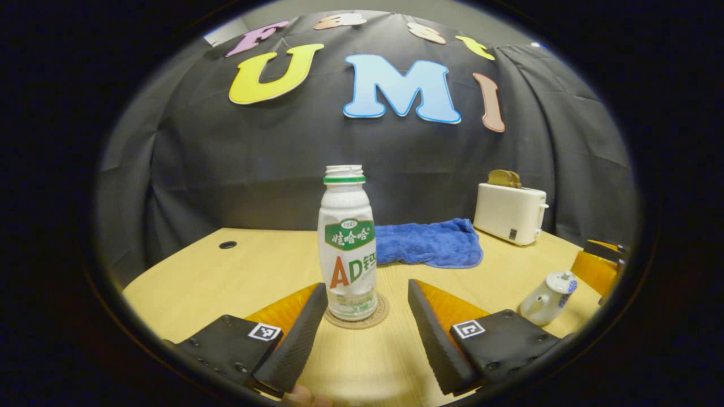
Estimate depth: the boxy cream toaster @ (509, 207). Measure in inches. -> ~15.9 inches
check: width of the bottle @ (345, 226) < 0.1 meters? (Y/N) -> Y
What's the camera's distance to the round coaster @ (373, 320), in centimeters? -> ~20.2 centimeters
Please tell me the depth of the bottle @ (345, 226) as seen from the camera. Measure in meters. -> ~0.160 meters
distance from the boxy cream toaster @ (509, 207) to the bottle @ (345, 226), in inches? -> ~20.0 inches
